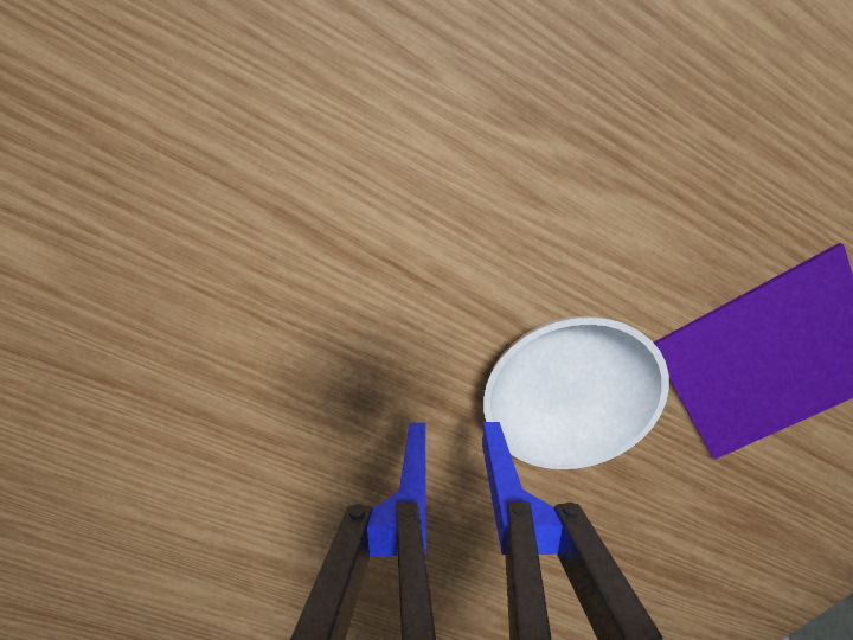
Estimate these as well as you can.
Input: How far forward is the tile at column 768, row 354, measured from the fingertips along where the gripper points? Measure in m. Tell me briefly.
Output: 0.040 m along the approach axis.
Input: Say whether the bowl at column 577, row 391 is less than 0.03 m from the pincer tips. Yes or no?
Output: No
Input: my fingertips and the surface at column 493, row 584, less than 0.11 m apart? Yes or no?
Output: No
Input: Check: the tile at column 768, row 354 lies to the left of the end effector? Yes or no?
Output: No
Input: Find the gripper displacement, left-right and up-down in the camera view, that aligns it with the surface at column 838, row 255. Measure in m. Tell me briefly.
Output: 0.163 m right and 0.062 m up, then it's aligned.
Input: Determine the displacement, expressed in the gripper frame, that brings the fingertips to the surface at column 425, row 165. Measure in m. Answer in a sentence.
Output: Move 0.011 m left, 0.098 m up and 0.042 m forward.
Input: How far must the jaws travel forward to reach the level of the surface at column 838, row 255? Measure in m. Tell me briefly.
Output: Approximately 0.039 m.
